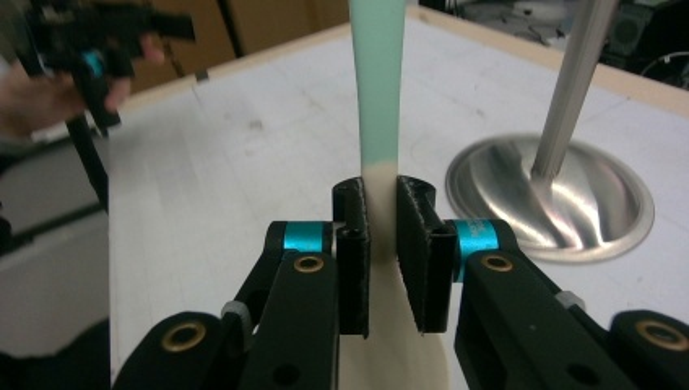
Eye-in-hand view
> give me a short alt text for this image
Black gripper holding a green and cream object
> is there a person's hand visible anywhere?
Yes, at the upper left
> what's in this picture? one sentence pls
A black robotic gripper with blue accents holds a long green and cream object over a white tabletop, with a round shiny metal base and pole to the right and a hand near another black device at the upper left.
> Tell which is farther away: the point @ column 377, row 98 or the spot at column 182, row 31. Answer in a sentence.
Between the point @ column 377, row 98 and the spot at column 182, row 31, the object deeper in the scene is the spot at column 182, row 31.
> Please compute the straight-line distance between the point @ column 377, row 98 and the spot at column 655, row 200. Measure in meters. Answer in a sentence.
The direct distance between the point @ column 377, row 98 and the spot at column 655, row 200 works out to 0.28 m.
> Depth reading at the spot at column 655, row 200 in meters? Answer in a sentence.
The scene depth at the spot at column 655, row 200 is 0.26 m.
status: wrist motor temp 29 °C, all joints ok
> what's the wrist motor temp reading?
29 °C
